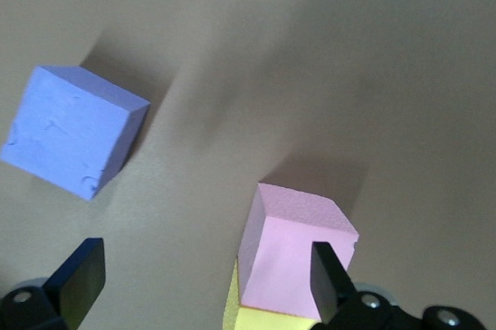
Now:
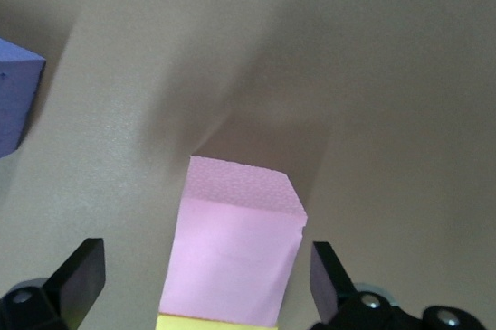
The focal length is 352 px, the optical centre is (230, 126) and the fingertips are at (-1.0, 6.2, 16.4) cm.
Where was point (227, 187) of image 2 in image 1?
[295, 209]
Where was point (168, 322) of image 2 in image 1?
[246, 313]
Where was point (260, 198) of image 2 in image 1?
[321, 219]
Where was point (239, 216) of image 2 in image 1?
[308, 232]
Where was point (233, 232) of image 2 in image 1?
[303, 245]
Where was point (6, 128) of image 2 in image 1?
[120, 156]
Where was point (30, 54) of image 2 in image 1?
[143, 100]
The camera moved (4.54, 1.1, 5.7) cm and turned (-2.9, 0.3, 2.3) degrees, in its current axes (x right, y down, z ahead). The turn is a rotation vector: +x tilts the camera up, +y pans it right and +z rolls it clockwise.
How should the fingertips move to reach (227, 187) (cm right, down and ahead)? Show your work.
In image 1: (295, 209)
Lens distortion: small
Corrected for the turn = (295, 209) rotated by (2.9, -0.3, -2.3) degrees = (295, 188)
Disparity in x = 295 − 227 = 68 px
Pixels from centre = 295 − 230 = 65 px
Depth = (focal length × move right − pixels from centre × move ahead) / disparity = (352 × 4.54 − 65 × 5.7) / 68 = (1598.08 − 370.5) / 68 = 1227.58 / 68 = 18.1 cm
Right of the camera = (x − centre x) × depth / focal length = (227 − 230) × 18.1 / 352 = -0.2 cm
Down from the camera = (y − centre y) × depth / focal length = (187 − 126) × 18.1 / 352 = 3.1 cm
From the fingertips = (right, down, depth) − fingertips = (-0.2, 3.1, 18.1) − (-1.0, 6.2, 16.4) = (0.8, -3.1, 1.7) cm
Between the fingers? no
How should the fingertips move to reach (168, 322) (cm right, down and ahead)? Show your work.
In image 1: (246, 313)
Lens distortion: small
Corrected for the turn = (246, 313) rotated by (2.9, -0.3, -2.3) degrees = (251, 290)
Disparity in x = 251 − 168 = 83 px
Pixels from centre = 251 − 230 = 21 px
Depth = (focal length × move right − pixels from centre × move ahead) / disparity = (352 × 4.54 − 21 × 5.7) / 83 = (1598.08 − 119.7) / 83 = 1478.38 / 83 = 17.8 cm
Right of the camera = (x − centre x) × depth / focal length = (168 − 230) × 17.8 / 352 = -3.1 cm
Down from the camera = (y − centre y) × depth / focal length = (322 − 126) × 17.8 / 352 = 9.9 cm
From the fingertips = (right, down, depth) − fingertips = (-3.1, 9.9, 17.8) − (-1.0, 6.2, 16.4) = (-2.1, 3.7, 1.4) cm
Between the fingers? no
